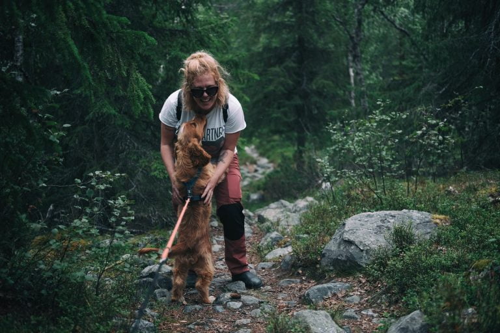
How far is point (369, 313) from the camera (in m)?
4.08
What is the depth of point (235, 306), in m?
4.54
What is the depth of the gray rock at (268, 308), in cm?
437.9
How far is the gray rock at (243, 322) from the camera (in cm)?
414.1
